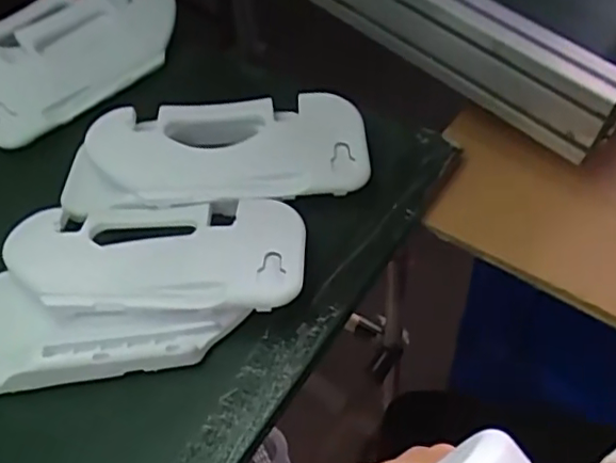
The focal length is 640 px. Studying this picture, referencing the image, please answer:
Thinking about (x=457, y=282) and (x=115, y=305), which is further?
(x=457, y=282)

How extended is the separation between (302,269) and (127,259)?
0.502 ft

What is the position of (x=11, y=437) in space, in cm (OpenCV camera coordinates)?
(-23.7, 16.4, 50.9)

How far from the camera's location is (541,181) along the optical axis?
0.67 meters

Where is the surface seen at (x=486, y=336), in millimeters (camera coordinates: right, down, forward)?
(288, 169, 1029)

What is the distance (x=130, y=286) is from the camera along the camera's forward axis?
53.6 centimetres

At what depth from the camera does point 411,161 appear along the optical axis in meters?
0.67

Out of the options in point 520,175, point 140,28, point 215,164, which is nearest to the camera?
point 215,164

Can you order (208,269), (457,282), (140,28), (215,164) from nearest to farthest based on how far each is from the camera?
1. (208,269)
2. (215,164)
3. (140,28)
4. (457,282)

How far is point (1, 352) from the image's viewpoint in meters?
0.52

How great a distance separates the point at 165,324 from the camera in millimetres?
523

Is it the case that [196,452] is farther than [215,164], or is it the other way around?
[215,164]

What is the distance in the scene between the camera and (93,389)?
20.67 inches

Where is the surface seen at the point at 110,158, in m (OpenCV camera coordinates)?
(-0.196, -0.072, 0.632)

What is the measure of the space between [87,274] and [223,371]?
144 mm

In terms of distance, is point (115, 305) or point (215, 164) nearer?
point (115, 305)

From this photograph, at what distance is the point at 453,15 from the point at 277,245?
0.34 meters

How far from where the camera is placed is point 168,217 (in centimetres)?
60.8

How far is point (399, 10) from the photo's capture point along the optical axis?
29.29 inches

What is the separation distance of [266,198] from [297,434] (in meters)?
0.88

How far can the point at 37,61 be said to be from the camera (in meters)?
0.73

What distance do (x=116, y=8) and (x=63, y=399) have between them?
513 mm

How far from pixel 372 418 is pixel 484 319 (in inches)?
19.34
